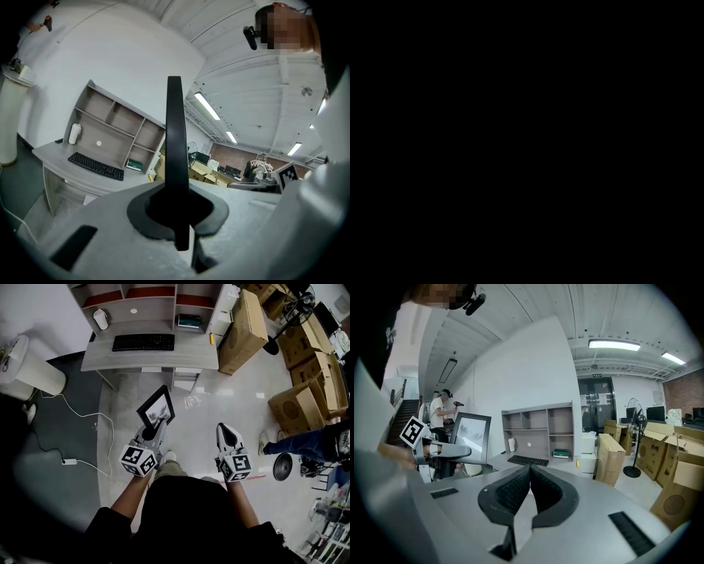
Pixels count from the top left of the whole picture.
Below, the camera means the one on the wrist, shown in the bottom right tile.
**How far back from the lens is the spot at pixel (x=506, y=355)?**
113.3 cm.

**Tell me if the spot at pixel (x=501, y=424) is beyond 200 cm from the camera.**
Nope.

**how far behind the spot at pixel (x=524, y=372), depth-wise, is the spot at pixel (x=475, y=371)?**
50.6 cm.

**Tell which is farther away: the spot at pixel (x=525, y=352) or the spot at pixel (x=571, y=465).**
The spot at pixel (x=525, y=352).

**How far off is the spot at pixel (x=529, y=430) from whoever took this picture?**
107.8 cm.

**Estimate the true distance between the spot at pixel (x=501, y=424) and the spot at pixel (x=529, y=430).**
49.0 cm.

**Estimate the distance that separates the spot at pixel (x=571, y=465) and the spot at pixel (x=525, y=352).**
155.7 cm.

